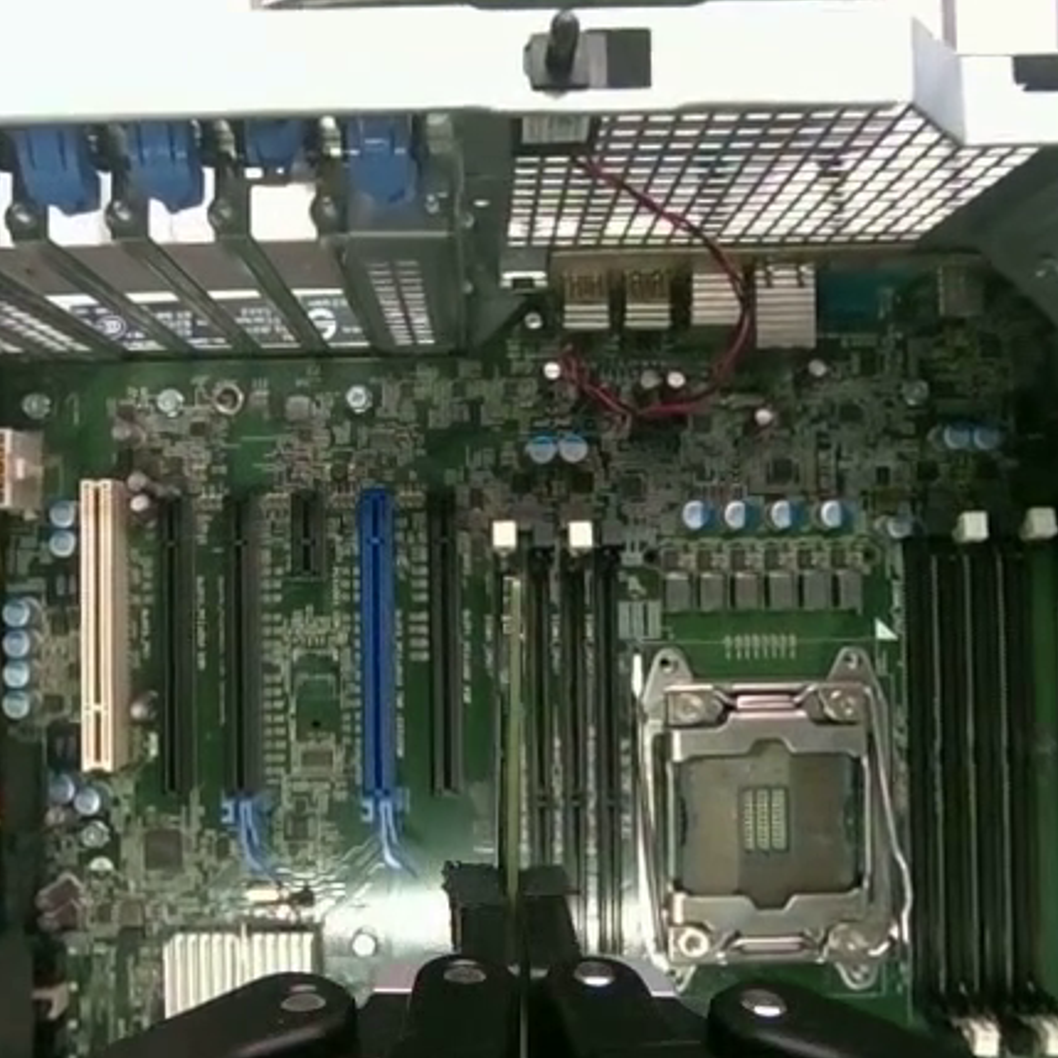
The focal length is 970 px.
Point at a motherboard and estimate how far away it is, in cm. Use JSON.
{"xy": [368, 625], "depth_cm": 29.0}
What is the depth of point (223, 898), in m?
0.295
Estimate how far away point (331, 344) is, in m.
0.285
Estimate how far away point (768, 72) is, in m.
0.149
